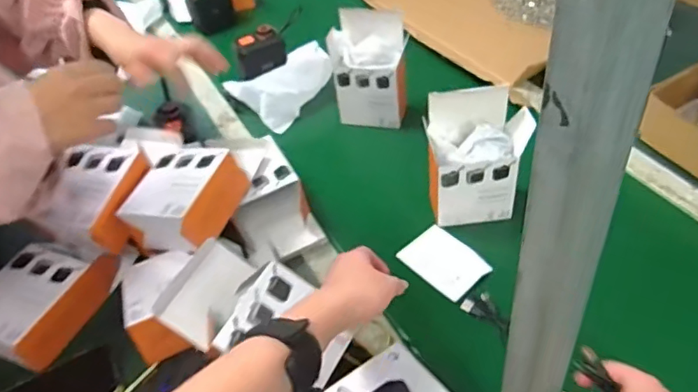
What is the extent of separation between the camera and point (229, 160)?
68.0 centimetres

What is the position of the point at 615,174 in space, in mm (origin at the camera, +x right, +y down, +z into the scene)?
(99, -8, 203)

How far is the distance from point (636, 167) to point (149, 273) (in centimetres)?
64.0

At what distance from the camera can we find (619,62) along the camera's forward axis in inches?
6.36

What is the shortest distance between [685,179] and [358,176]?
47.4cm

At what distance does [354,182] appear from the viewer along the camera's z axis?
91.1cm

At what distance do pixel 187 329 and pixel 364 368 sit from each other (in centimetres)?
19.2

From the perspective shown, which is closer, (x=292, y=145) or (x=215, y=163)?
(x=215, y=163)

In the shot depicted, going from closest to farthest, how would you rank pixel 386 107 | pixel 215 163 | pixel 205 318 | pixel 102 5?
pixel 205 318
pixel 215 163
pixel 102 5
pixel 386 107

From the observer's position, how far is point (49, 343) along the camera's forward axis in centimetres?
64.5

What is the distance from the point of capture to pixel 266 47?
3.150ft

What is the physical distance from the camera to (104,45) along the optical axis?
0.719 m

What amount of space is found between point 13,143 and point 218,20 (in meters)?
0.749

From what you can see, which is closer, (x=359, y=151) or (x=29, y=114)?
(x=29, y=114)

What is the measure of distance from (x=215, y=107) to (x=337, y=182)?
261 millimetres

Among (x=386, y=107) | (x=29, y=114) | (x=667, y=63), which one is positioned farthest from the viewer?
(x=667, y=63)

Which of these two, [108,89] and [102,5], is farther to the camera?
[102,5]

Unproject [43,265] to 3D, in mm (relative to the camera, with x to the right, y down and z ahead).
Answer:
(-361, 82, 670)

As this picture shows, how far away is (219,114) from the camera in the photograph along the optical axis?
3.161ft

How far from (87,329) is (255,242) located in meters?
0.214

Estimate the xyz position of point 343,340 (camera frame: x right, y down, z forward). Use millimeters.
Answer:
(-5, 140, 545)

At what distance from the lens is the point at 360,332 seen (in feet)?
2.044

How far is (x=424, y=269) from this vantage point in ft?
2.197
